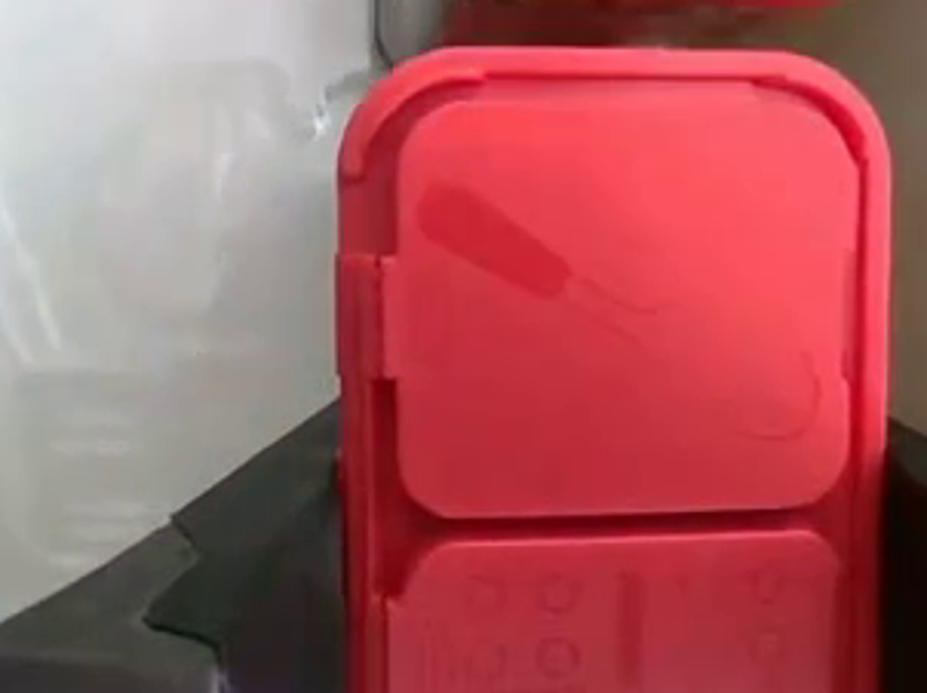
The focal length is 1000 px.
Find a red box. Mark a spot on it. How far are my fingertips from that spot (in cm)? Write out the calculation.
Where the fingertips would meet: pixel (598, 439), depth ≈ 10.9 cm
Red box: pixel (609, 268), depth ≈ 8.6 cm
Ahead = object depth - fingertip depth = 8.6 - 10.9 = -2.3 cm
Right of the fingertips ≈ -0.1 cm
Down from the fingertips ≈ -1.9 cm
Distance = √(ahead² + right² + down²) = √((-2.3)² + (-0.1)² + (-1.9)²) = 3.0 cm
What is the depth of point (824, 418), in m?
0.087
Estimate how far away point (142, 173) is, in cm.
16.2
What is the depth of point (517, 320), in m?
0.085
